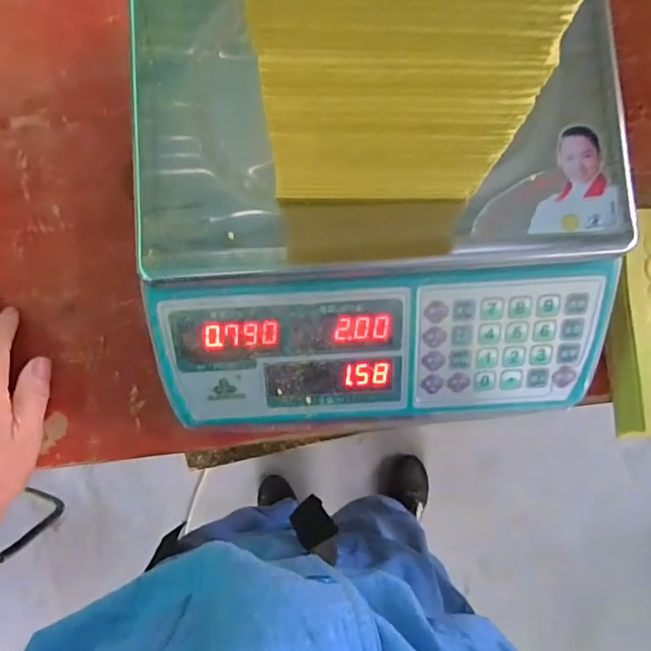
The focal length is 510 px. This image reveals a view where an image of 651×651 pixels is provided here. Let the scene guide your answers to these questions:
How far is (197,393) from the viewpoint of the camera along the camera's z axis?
0.347 metres

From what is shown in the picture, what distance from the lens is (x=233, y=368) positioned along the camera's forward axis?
34.5cm

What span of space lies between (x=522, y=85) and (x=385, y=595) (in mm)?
254

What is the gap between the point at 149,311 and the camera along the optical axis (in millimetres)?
328

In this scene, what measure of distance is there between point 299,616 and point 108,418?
259 millimetres

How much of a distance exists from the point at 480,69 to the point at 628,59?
1.012 feet

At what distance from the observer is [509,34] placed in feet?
0.678

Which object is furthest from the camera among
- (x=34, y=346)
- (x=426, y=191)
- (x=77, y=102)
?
(x=77, y=102)

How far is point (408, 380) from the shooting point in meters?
0.352

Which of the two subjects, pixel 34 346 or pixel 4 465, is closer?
pixel 4 465

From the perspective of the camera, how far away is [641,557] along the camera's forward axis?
3.808 feet

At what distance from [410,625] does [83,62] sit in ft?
1.608

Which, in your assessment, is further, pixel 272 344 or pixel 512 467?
pixel 512 467

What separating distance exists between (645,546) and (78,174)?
135.0 centimetres

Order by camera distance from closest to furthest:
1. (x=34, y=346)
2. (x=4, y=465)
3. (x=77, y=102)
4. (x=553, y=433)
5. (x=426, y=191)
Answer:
(x=426, y=191) → (x=4, y=465) → (x=34, y=346) → (x=77, y=102) → (x=553, y=433)

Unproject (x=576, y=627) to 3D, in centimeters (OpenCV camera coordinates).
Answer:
(57.5, 69.4, 111.9)

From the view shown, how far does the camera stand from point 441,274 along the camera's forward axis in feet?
1.074

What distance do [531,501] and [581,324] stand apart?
0.974 meters

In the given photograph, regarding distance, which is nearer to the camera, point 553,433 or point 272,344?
point 272,344

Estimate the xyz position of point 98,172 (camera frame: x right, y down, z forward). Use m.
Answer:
(-0.188, -0.124, 0.433)

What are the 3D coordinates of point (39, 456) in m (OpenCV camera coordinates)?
(-0.221, 0.102, 0.376)

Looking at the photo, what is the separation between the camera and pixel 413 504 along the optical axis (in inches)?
46.09

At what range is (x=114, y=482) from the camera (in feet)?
3.853
